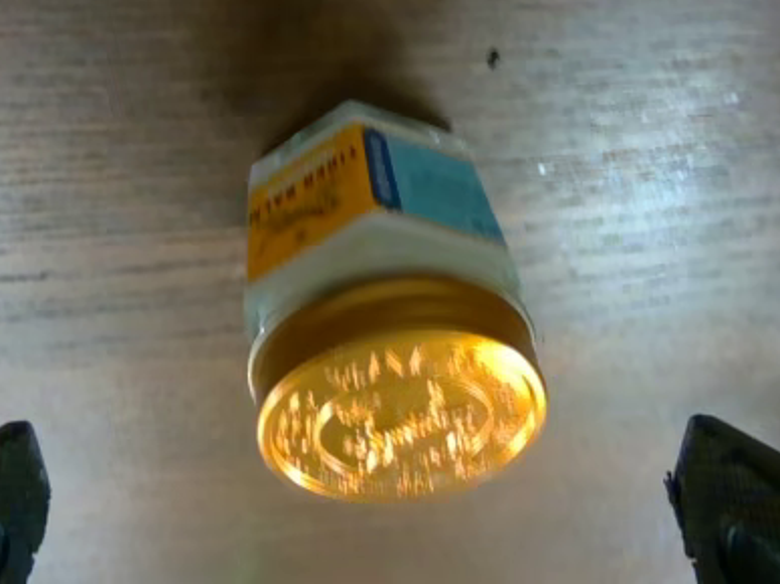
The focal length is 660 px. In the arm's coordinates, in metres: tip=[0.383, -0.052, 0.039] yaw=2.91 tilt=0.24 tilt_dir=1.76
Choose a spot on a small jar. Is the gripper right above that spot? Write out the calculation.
Small jar: pixel (394, 369)
Spot straight below the gripper: (359, 453)
Gap right in the picture ~ 0.004 m
Gap up in the picture ~ 0.023 m
Picture right, in the arm's axes = (cos(yaw), sin(yaw)) = (cos(2.91), sin(2.91)) = (-0.973, 0.230)
Picture up, in the arm's axes = (-sin(yaw), cos(yaw)) = (-0.230, -0.973)
Move = gap right * picture right + gap up * picture up = 0.004 * (-0.973, 0.230) + 0.023 * (-0.230, -0.973) = (-0.009, -0.021) m
Goal = tip + move = (0.383, -0.052) + (-0.009, -0.021) = (0.374, -0.073) m
Distance to move = sqrt((-0.009)**2 + (-0.021)**2) = 0.023 m
Lined up (within 0.02 m)? 0.023 >= 0.02, so no
